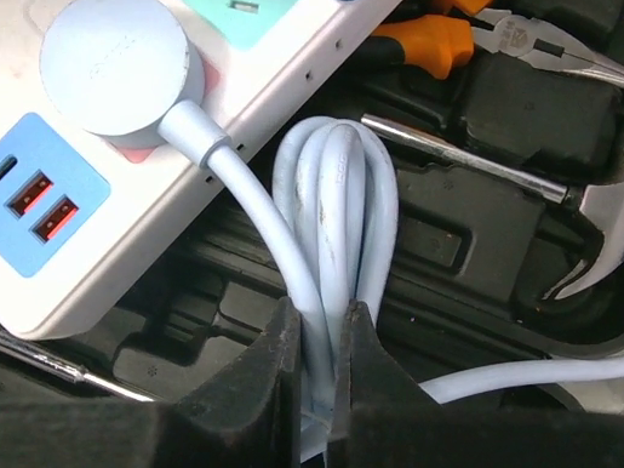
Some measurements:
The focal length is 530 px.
more distant: the surface at (407, 354) or the surface at (326, 287) = surface at (407, 354)
the surface at (396, 251) depth from viewpoint (m) = 0.176
the surface at (396, 251) / the surface at (326, 287) distance (m) = 0.047
shallower of the surface at (132, 107) and the surface at (573, 264) = surface at (132, 107)
camera-nearest of the surface at (525, 23) and the surface at (16, 247) = surface at (16, 247)
